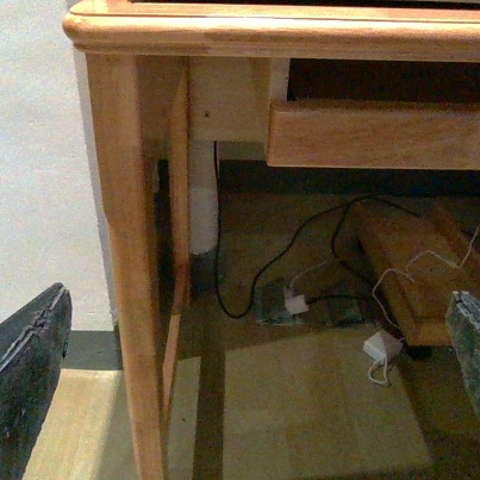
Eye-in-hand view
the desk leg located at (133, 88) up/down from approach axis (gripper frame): Down by 2.9 centimetres
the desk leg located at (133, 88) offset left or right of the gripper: Left by 6.8 centimetres
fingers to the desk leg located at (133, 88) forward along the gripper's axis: 26.1 centimetres
